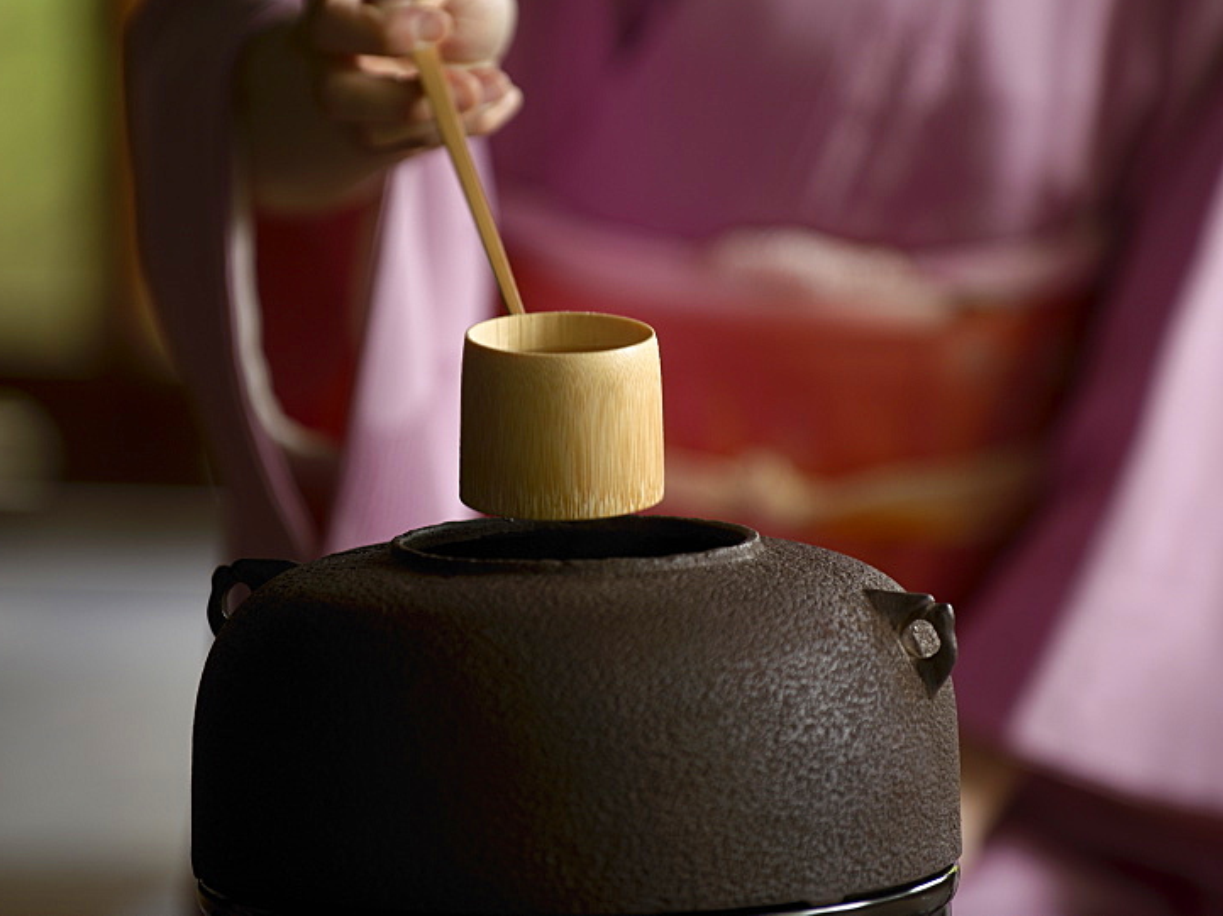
**To pick up the ladle cup at column 561, row 417, how wide is it across?
[A] 61 millimetres
[B] 103 millimetres**
A

**How long is the kettle handle lug at column 924, row 613 physically?
[A] 17 millimetres
[B] 137 millimetres
[C] 68 millimetres
[D] 34 millimetres**
D

**longest dimension the kettle opening at column 573, row 540
[A] 118 millimetres
[B] 73 millimetres**
A

**How far apart are the ladle cup at column 561, row 417 and the ladle handle at column 466, row 170 in real space, point to point?
[A] 183 millimetres
[B] 101 millimetres**
B

